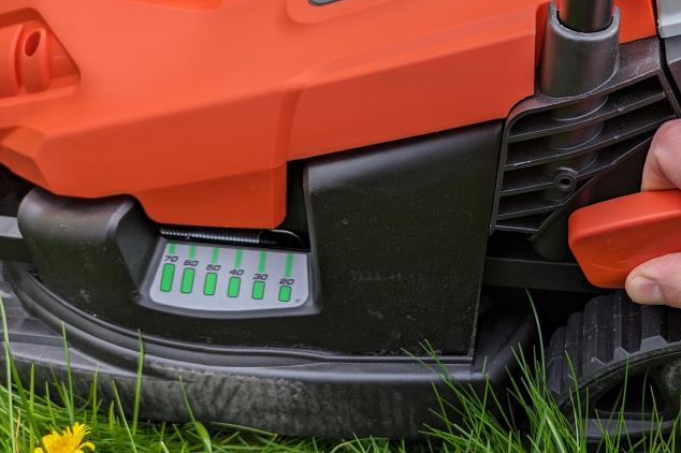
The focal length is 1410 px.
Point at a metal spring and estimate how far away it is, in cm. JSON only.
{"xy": [233, 236], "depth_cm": 58.5}
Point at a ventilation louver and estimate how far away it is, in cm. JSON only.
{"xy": [589, 157], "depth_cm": 53.3}
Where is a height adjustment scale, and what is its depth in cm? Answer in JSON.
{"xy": [229, 278], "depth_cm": 58.5}
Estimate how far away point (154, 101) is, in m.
0.549
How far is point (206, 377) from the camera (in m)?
0.598
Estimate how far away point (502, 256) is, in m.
0.575
